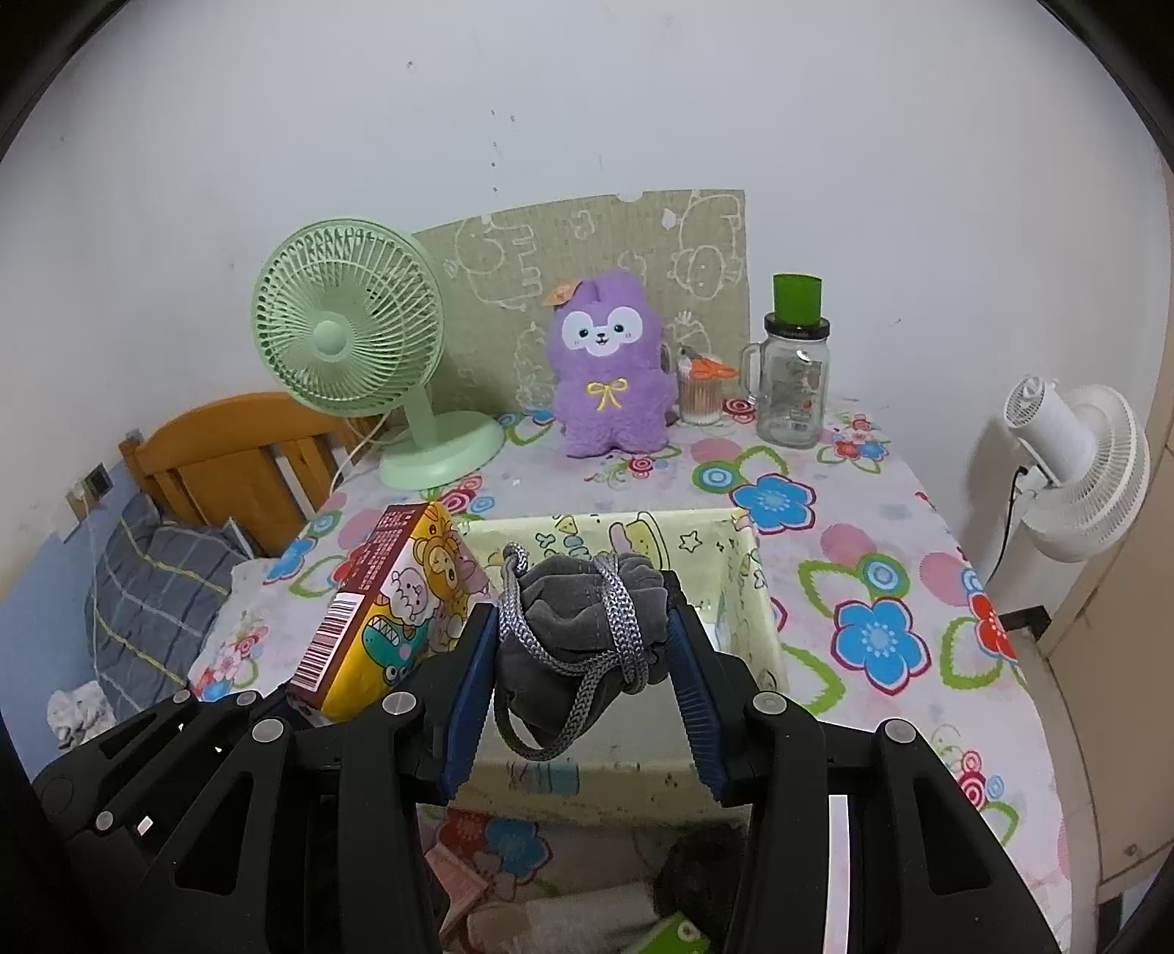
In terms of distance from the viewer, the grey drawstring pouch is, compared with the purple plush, closer.
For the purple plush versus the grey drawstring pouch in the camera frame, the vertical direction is up.
